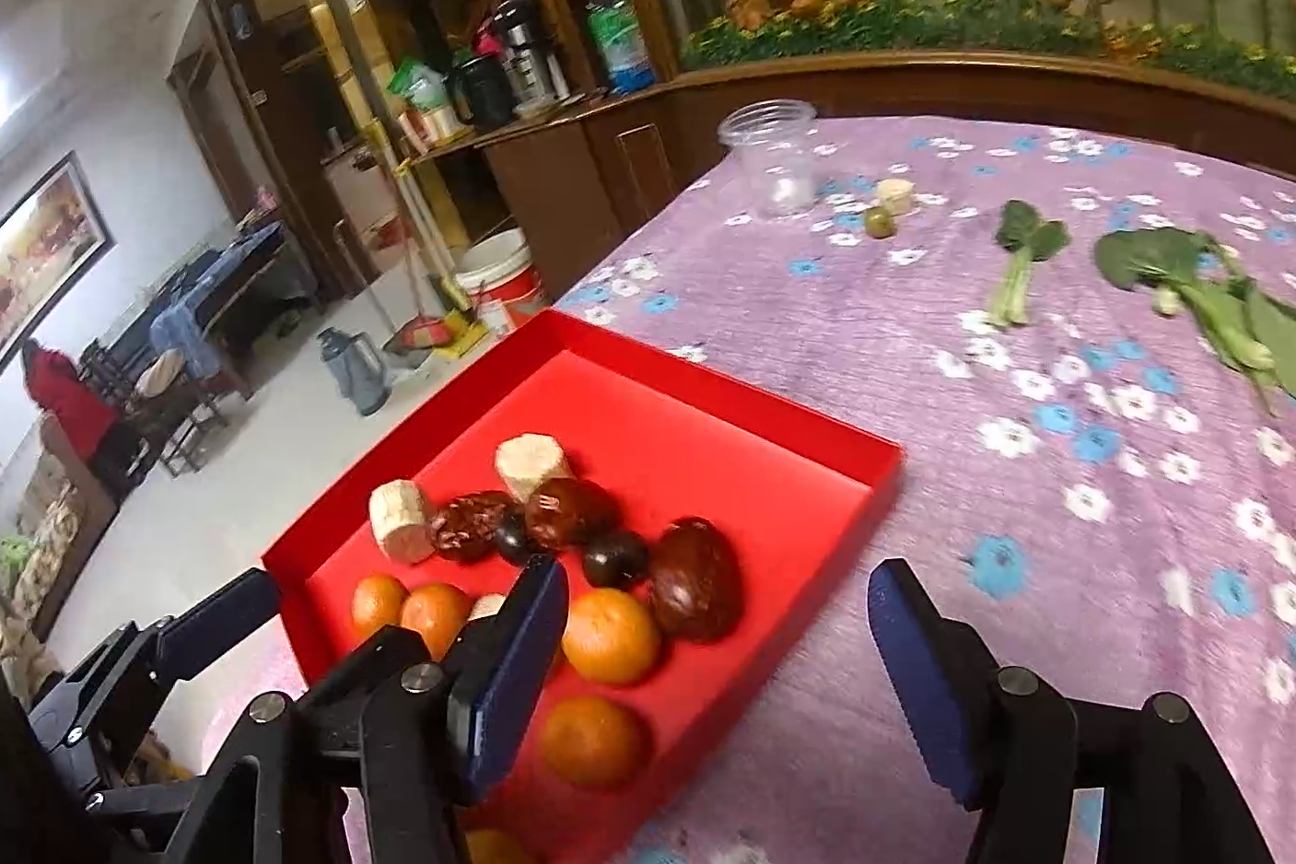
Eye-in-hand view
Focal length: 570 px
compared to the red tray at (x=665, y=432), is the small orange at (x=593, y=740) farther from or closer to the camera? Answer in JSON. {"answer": "closer"}
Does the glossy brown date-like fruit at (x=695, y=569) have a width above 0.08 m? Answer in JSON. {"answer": false}
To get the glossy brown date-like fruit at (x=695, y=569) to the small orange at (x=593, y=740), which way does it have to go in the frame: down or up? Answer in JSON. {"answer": "down"}
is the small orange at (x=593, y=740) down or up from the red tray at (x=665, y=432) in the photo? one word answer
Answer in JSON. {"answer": "down"}
